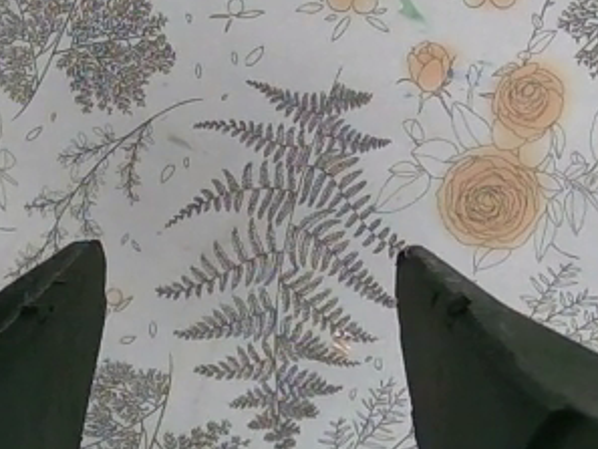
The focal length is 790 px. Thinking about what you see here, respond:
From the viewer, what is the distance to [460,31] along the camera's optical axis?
301 millimetres

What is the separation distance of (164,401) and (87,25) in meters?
0.163

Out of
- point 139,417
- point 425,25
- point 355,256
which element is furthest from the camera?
point 139,417

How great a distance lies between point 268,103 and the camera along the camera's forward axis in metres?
0.313

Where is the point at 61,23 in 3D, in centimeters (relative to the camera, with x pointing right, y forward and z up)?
(-9.8, 31.3, 8.3)

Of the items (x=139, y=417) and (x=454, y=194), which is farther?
(x=139, y=417)

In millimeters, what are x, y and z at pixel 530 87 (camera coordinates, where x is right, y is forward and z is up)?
(89, 303, 53)

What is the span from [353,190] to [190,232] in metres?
0.070

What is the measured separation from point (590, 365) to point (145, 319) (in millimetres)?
263

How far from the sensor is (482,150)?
1.015ft

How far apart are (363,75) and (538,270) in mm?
104

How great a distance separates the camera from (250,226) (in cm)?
32.3

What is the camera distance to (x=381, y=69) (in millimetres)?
306

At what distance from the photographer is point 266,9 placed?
0.305 m

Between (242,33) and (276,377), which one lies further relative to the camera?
(276,377)

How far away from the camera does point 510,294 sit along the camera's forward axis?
0.320 m

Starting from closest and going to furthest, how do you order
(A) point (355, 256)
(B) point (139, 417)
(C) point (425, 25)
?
(C) point (425, 25) → (A) point (355, 256) → (B) point (139, 417)

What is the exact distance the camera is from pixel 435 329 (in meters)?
0.121

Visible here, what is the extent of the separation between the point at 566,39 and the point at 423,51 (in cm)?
5.4

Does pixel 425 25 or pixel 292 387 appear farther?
pixel 292 387

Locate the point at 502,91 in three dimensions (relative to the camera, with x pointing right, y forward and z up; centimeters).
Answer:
(7.8, 30.4, 5.2)

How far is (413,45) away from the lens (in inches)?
11.95

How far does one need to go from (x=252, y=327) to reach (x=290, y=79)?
0.341 ft
